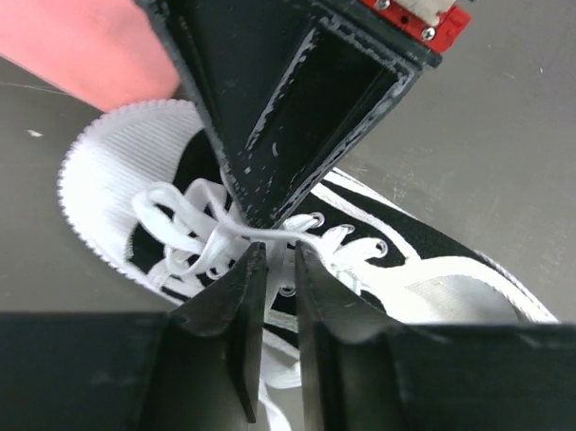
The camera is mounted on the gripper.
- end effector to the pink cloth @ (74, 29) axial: 10.4 cm.
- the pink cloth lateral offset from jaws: Left 10.4 cm.
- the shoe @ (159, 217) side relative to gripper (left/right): Left.
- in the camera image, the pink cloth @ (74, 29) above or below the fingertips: Above.
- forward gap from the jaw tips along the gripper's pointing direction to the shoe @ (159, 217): 0.8 cm.
